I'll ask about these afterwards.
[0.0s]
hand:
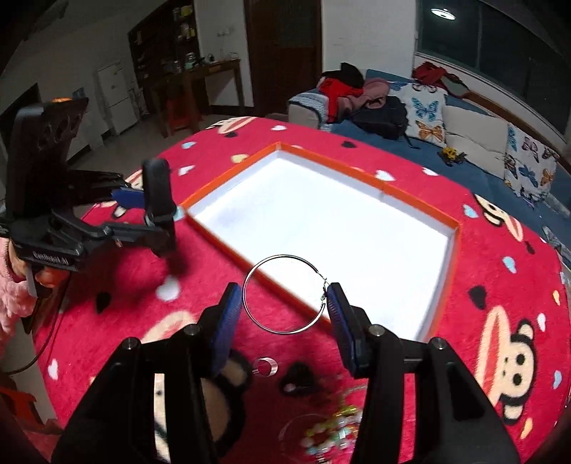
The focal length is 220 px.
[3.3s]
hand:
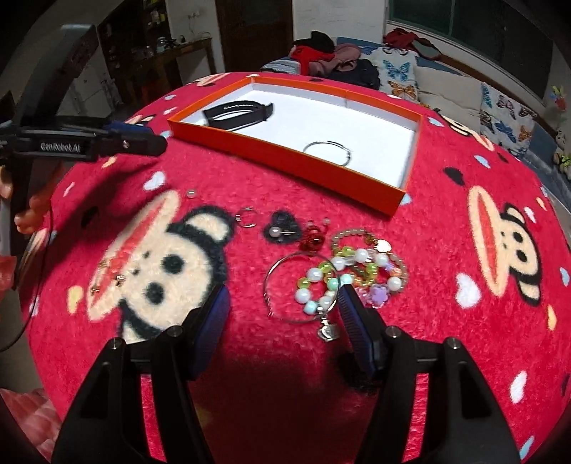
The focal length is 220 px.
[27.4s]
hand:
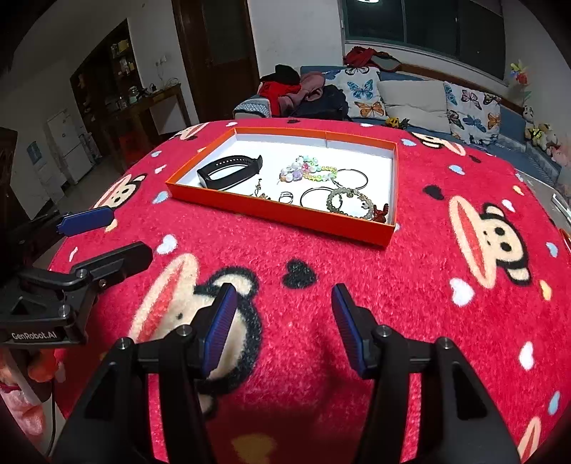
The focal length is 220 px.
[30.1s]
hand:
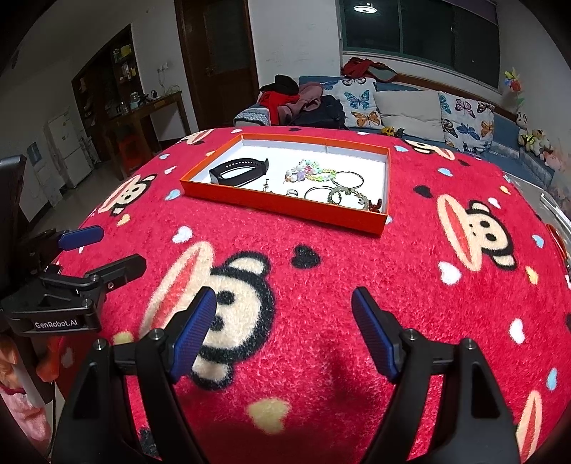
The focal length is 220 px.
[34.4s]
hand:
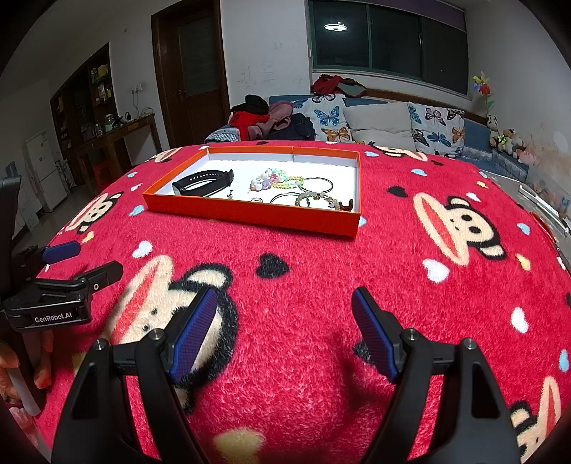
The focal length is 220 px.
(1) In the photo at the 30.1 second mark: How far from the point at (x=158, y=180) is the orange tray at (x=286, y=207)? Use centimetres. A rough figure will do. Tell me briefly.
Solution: Straight line: 31 centimetres.
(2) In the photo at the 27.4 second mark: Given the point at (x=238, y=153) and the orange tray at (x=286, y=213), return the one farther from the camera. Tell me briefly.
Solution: The point at (x=238, y=153) lies farther out.
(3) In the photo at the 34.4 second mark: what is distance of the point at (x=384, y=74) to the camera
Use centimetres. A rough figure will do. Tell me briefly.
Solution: Close to 189 centimetres.
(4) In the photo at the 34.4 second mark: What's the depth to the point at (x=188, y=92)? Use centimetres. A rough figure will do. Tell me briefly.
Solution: 198 centimetres, roughly.
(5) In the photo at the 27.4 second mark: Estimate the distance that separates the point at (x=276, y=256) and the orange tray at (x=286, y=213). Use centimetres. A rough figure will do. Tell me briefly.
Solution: That's roughly 4 centimetres.
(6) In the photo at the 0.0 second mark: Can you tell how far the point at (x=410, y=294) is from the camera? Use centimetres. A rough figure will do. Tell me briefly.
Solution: Close to 19 centimetres.
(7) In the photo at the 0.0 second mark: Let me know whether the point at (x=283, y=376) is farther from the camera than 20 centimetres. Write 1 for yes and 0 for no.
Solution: 0
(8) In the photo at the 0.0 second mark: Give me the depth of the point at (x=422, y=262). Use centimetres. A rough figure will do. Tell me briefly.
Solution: Depth: 21 centimetres.
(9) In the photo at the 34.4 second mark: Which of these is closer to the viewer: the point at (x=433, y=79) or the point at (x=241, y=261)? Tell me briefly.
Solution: the point at (x=241, y=261)
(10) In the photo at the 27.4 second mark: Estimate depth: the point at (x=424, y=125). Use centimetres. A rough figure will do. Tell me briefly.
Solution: Somewhere near 123 centimetres.
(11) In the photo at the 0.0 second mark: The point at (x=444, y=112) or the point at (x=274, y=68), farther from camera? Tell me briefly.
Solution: The point at (x=274, y=68).
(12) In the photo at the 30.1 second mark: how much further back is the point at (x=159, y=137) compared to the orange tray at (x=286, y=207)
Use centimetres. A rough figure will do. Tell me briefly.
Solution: It's 224 centimetres farther away.
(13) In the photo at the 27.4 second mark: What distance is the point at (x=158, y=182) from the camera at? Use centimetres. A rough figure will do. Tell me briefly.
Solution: 35 centimetres, roughly.
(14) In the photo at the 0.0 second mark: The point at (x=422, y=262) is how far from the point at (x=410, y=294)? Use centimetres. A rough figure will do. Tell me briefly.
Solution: About 5 centimetres apart.
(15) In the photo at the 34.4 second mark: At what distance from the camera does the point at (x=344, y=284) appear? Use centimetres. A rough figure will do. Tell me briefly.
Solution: Close to 18 centimetres.
